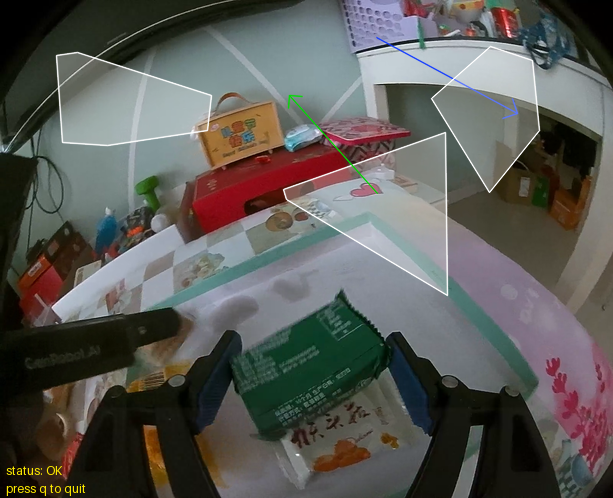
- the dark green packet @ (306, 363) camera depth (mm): 95
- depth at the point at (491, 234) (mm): 872
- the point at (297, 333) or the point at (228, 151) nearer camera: point at (297, 333)
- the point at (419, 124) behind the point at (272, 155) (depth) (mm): 221
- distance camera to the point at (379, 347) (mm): 97
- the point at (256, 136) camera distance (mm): 501
